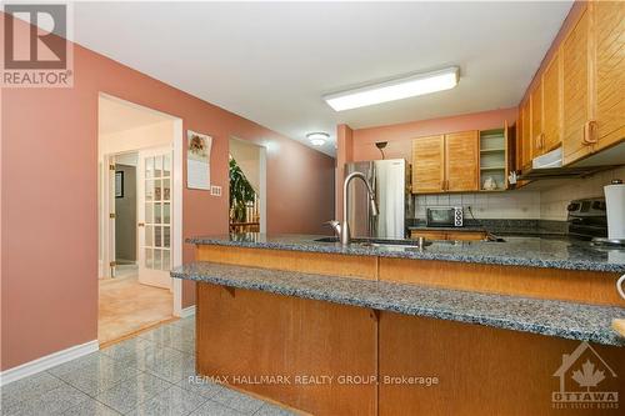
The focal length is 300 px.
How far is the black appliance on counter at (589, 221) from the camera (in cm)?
211.3
